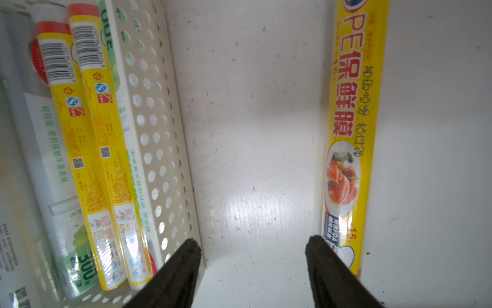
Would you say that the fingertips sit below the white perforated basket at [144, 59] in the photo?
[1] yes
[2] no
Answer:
[1] yes
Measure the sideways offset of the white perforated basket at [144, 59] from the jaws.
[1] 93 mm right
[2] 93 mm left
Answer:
[2] 93 mm left
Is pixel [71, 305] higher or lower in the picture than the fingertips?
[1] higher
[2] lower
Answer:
[2] lower
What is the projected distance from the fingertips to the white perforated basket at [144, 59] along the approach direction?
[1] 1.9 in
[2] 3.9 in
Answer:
[2] 3.9 in
